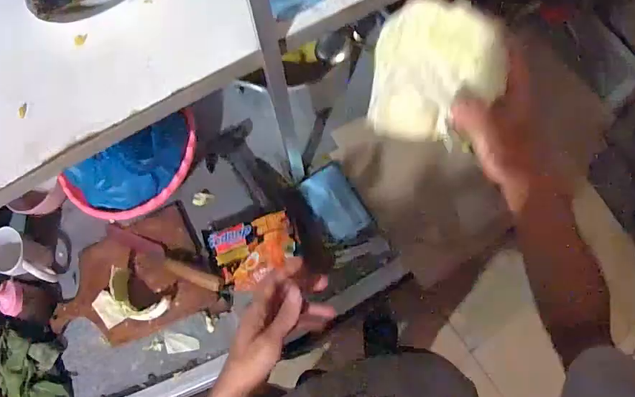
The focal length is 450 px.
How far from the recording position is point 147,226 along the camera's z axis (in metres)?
0.69

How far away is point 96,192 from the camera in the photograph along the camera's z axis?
0.60m

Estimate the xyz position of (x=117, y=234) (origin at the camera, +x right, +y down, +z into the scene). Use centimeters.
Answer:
(-32.9, 7.2, 68.7)

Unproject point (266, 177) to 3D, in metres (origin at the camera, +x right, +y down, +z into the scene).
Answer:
(-0.082, -0.034, 0.714)

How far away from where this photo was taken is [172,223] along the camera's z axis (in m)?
0.69

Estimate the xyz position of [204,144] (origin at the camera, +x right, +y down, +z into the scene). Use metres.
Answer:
(-0.196, -0.090, 0.751)

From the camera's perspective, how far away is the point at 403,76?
0.29 m

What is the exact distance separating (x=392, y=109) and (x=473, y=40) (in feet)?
0.28

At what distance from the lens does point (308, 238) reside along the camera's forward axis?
66.5cm

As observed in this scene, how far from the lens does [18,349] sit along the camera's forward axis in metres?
0.58

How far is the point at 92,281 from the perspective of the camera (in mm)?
653

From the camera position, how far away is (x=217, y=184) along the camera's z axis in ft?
2.36

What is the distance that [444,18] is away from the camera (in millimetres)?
291

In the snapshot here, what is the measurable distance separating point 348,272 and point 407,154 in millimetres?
212
